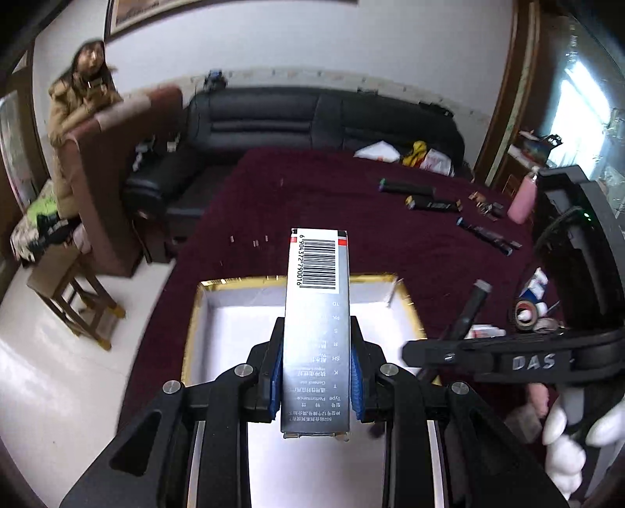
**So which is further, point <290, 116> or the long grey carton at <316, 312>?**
point <290, 116>

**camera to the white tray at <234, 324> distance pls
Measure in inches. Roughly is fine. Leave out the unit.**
10

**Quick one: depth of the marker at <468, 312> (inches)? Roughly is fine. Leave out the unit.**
5

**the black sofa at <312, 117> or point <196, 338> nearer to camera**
point <196, 338>

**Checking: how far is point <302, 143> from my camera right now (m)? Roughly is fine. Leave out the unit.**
1.23

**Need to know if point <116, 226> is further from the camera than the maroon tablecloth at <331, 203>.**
Yes.

